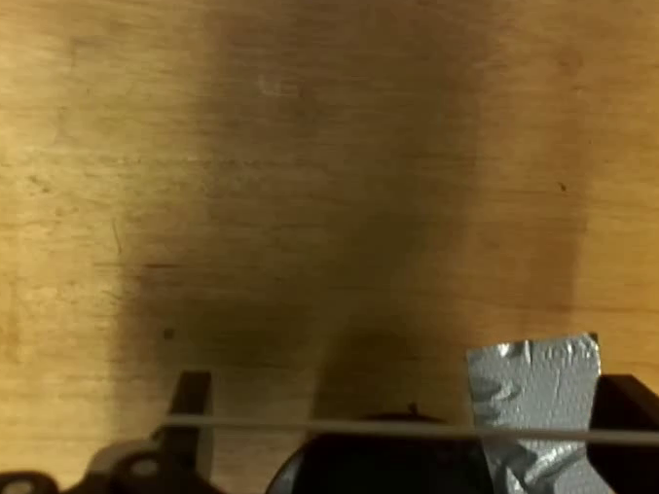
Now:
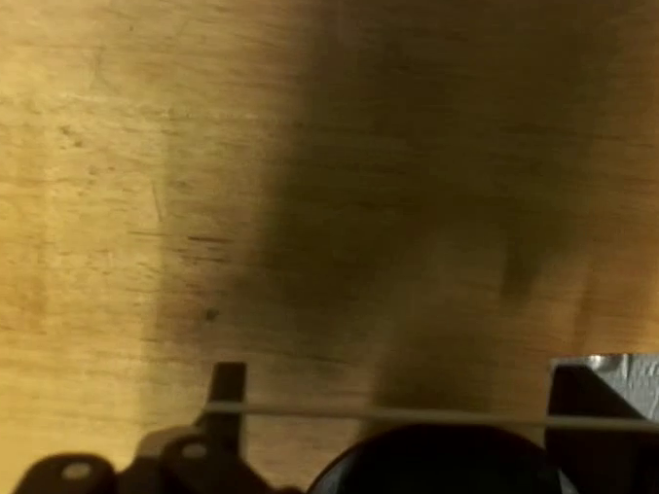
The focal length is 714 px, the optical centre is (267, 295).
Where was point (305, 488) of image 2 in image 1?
[263, 491]
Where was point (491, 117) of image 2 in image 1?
[391, 147]
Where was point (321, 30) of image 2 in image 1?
[247, 85]
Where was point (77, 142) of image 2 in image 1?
[44, 188]
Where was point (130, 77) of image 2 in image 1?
[89, 132]
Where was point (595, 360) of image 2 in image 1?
[502, 348]
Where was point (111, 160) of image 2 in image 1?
[75, 203]
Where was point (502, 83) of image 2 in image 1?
[397, 119]
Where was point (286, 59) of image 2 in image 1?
[220, 110]
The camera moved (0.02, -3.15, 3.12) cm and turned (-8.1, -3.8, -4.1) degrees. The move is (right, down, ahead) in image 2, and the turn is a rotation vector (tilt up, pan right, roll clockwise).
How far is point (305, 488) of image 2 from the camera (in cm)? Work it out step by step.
Same point in image 1: (263, 491)
Lens distortion: small
Corrected for the turn = (263, 491) rotated by (8.1, 3.8, 4.1) degrees = (300, 387)
Disparity in y = 387 − 488 = -101 px
Pixels from centre = 387 − 295 = 92 px
Depth = (focal length × move down − pixels from centre × move ahead) ÷ disparity = (714 × (-3.15) − 92 × 3.12) ÷ (-101) = (-2249.1 − 287.04) ÷ (-101) = -2536.14 ÷ (-101) = 25.1 cm
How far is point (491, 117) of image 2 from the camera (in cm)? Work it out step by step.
Same point in image 1: (391, 147)
Lens distortion: small
Corrected for the turn = (391, 147) rotated by (8.1, 3.8, 4.1) degrees = (461, 46)
Disparity in y = 46 − 117 = -71 px
Pixels from centre = 46 − 295 = -249 px
Depth = (focal length × move down − pixels from centre × move ahead) ÷ disparity = (714 × (-3.15) − (-249) × 3.12) ÷ (-71) = (-2249.1 − (-776.88)) ÷ (-71) = -1472.22 ÷ (-71) = 20.7 cm
